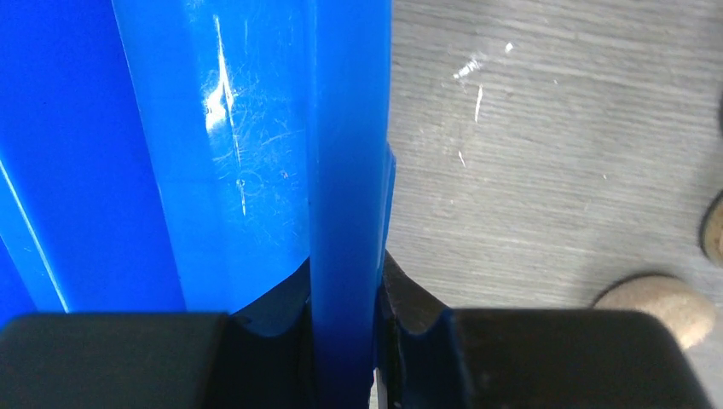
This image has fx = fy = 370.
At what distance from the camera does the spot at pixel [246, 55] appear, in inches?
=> About 5.5 in
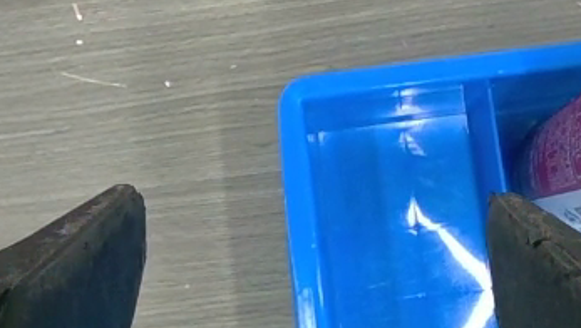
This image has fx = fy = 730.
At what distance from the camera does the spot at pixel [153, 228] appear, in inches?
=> About 15.2 in
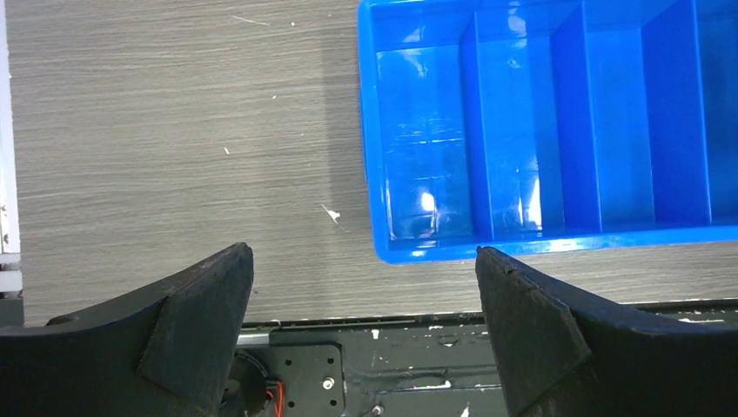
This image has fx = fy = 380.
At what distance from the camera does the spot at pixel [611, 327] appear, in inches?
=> About 2.7 in
